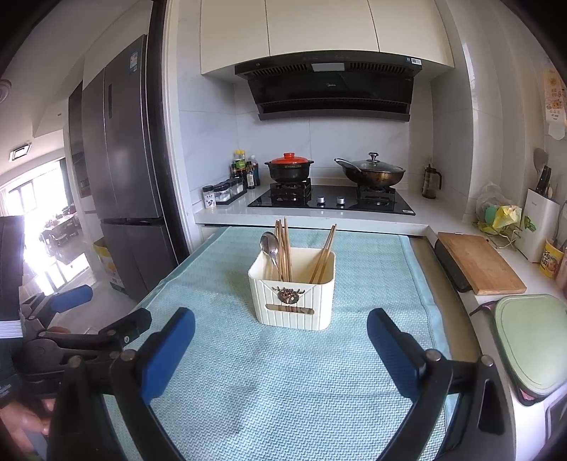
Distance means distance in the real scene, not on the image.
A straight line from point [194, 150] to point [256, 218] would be 0.471m long.
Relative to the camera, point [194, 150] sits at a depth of 0.926m.
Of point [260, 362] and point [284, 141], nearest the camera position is point [260, 362].
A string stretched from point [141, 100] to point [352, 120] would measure 1.166m.
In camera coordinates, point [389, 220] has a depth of 0.759m.
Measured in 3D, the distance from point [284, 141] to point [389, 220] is 0.859m.
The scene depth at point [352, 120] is 1.092m.
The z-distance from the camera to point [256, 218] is 0.908m.
